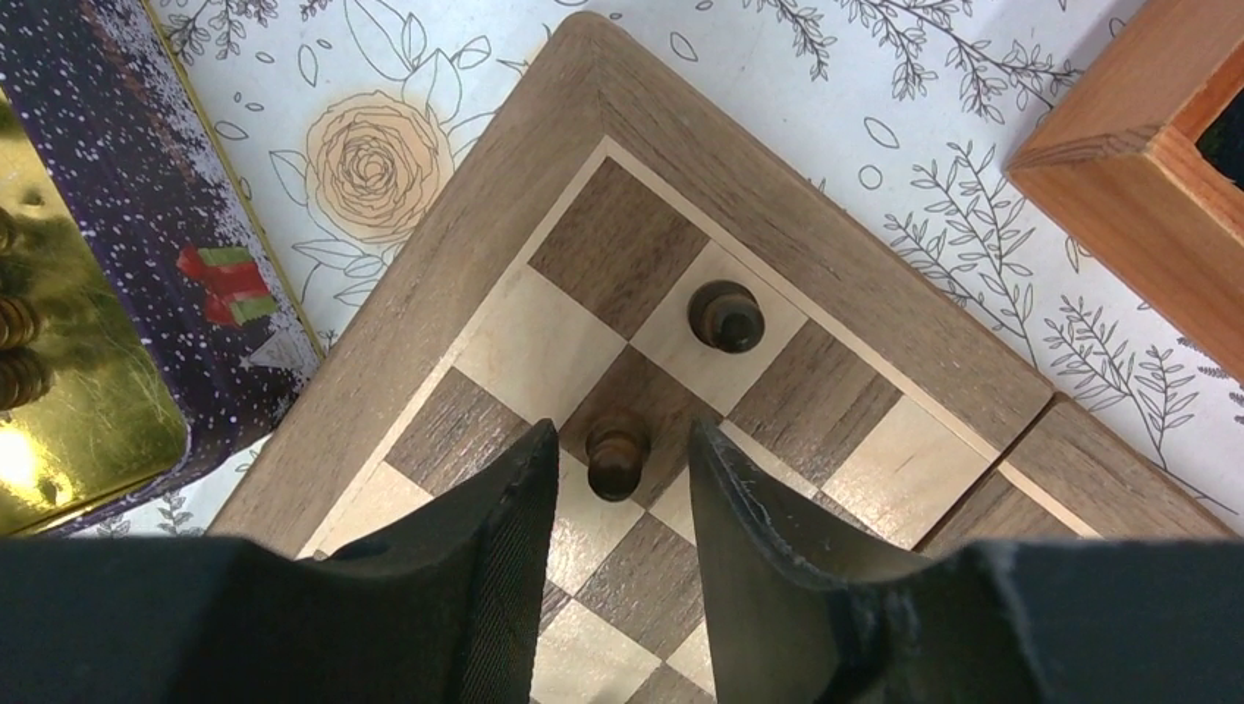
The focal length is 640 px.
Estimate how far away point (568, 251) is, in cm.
14.6
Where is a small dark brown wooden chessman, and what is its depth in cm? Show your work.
Position in the image: (619, 443)
Edges: (587, 455), (647, 455)
Apparent span = 647 - 587 = 60 px
Physical span: about 1.3 cm
Distance = focal length * physical span / apparent span = 640 * 1.3 / 60 = 13.9 cm
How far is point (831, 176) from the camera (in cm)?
16.6
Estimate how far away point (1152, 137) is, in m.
0.117
